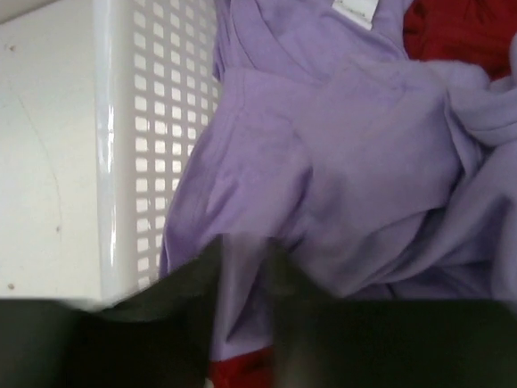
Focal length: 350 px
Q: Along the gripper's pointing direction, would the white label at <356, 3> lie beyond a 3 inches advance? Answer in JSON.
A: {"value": true}
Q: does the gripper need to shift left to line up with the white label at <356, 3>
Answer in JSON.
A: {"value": false}
